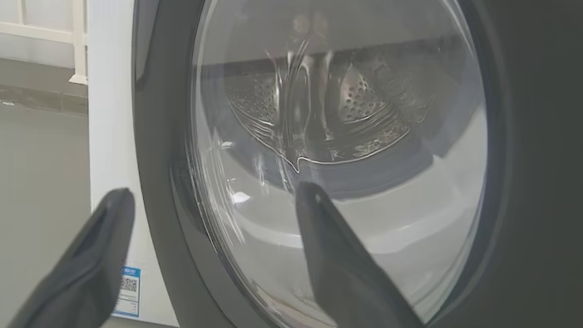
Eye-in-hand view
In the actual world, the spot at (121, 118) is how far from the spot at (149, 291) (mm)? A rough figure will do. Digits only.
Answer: 281
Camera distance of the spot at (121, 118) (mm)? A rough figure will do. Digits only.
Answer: 460
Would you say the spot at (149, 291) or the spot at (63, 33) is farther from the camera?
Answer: spot at (63, 33)
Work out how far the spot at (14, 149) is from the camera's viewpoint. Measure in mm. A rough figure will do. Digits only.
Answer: 980
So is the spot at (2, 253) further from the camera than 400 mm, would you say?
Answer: Yes
